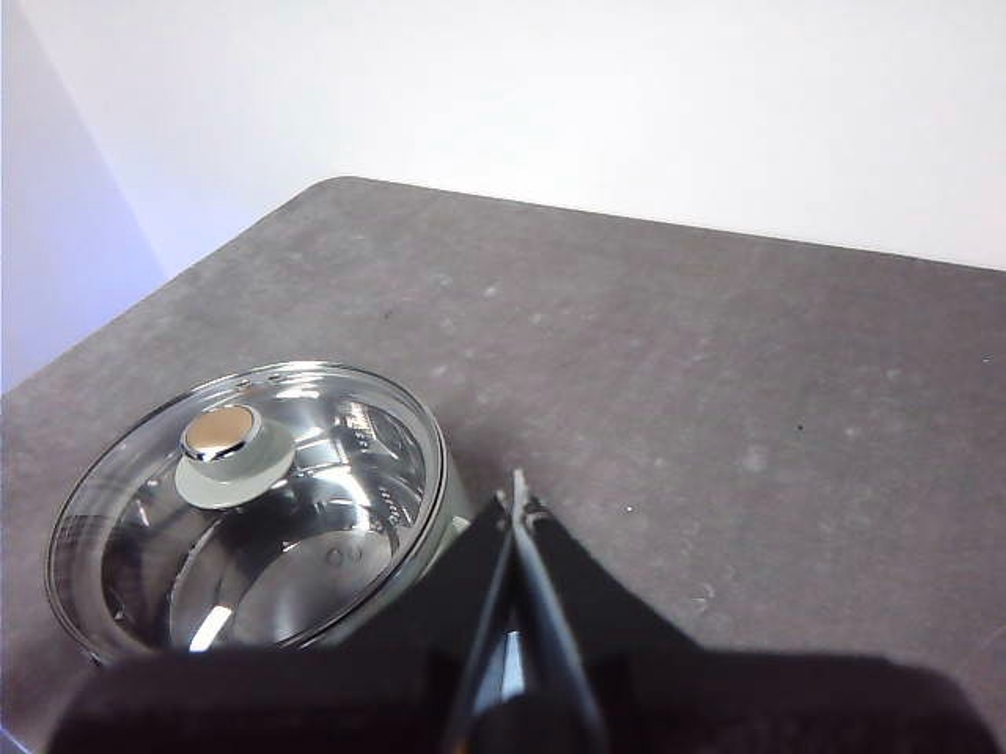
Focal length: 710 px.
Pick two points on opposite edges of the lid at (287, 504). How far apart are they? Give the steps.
True size ≈ 24.2 cm
Opposite edges: (56, 524), (440, 491)
Size in pixels = sqrt((440 - 56)^2 + (524 - 491)^2) = 385 px
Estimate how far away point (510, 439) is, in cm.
63.5
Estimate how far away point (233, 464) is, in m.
0.40
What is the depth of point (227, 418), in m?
0.41
